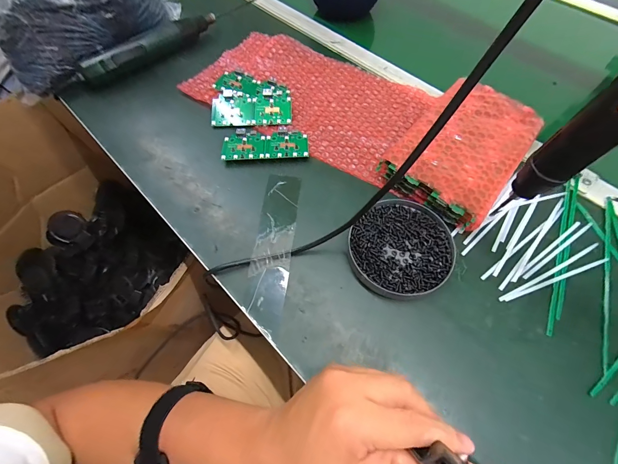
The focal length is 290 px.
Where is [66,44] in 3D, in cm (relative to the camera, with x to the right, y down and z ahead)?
(-35.5, -27.5, 43.1)

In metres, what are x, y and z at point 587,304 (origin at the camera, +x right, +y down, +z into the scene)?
(0.293, 0.076, 0.309)

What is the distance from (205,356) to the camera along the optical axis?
0.472m

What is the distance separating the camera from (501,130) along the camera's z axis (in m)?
0.373

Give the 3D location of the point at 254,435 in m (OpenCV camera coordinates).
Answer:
(-0.041, 0.150, 0.217)

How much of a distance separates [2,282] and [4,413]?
728 mm

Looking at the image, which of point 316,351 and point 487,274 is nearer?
point 316,351

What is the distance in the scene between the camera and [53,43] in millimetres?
419

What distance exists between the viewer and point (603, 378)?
0.277 metres

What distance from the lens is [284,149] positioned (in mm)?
396

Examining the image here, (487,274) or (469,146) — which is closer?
(487,274)

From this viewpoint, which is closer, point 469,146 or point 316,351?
point 316,351

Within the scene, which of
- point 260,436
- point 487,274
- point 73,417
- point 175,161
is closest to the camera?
point 260,436

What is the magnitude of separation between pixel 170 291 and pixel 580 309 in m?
0.505

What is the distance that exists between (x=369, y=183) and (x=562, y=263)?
0.765 feet

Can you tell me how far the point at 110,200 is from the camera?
0.778 meters

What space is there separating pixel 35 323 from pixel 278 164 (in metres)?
0.776

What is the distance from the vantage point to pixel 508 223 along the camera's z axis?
1.161ft

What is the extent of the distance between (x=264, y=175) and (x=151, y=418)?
11.22 inches

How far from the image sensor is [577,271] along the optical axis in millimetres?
323

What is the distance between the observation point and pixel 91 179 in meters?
0.853

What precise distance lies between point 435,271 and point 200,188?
29.9cm

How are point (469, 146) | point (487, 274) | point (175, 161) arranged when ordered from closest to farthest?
1. point (487, 274)
2. point (469, 146)
3. point (175, 161)
